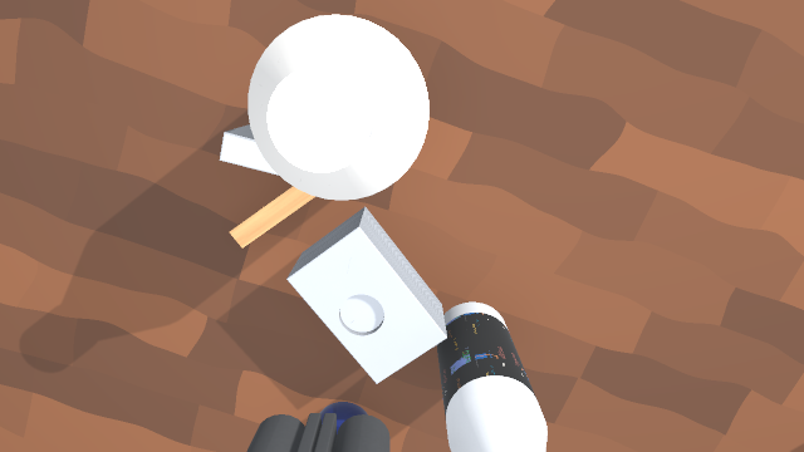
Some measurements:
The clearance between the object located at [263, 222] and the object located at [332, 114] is 0.013 m.
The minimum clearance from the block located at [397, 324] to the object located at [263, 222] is 0.022 m.
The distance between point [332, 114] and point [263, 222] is 0.169 m.
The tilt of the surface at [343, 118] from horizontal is 0 degrees.
